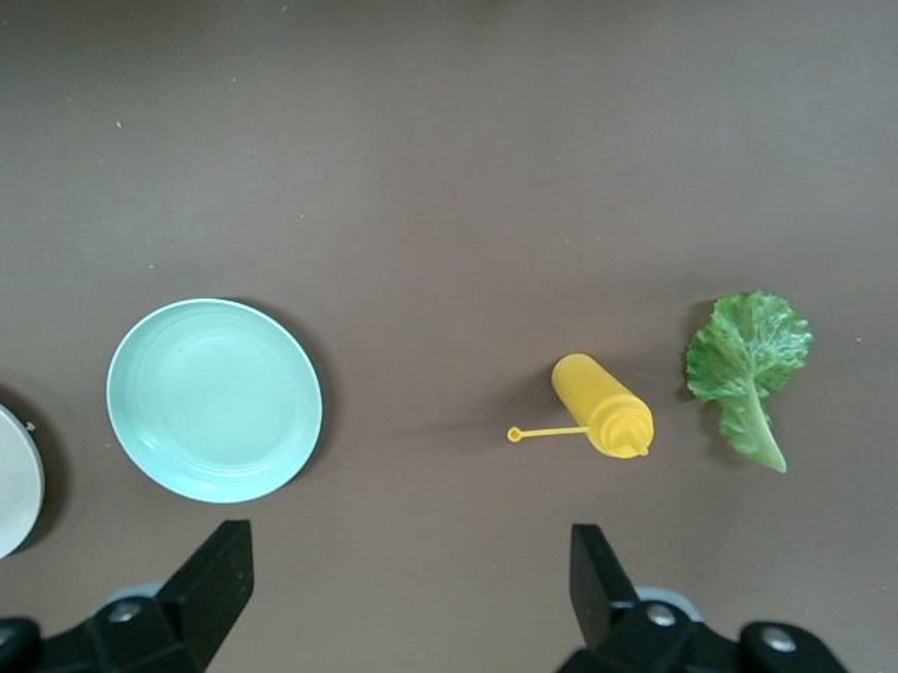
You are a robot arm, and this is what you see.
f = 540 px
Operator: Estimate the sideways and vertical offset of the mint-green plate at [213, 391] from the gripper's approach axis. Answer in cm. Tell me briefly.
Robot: Shift 21.5 cm left and 3.3 cm down.
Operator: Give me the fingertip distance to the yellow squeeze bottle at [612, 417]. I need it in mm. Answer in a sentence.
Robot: Measured at the fingertips, my distance to the yellow squeeze bottle at [612, 417] is 253 mm.
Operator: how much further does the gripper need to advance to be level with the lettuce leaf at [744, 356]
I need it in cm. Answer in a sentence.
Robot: The gripper's remaining advance to be level with the lettuce leaf at [744, 356] is 34.0 cm.
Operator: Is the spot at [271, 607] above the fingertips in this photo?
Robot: No.
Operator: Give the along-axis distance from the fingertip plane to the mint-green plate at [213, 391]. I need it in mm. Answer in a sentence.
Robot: To be level with the mint-green plate at [213, 391], the gripper must still advance 357 mm.
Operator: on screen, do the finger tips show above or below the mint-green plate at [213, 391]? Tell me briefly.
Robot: The finger tips appear below the mint-green plate at [213, 391] in the frame.
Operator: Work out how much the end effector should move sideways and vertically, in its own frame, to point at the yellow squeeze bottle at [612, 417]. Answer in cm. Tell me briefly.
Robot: The gripper should go 12.6 cm right and 2.1 cm down.
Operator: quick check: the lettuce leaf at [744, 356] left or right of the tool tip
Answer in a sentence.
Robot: Horizontally, the lettuce leaf at [744, 356] is offset from the gripper to the right.
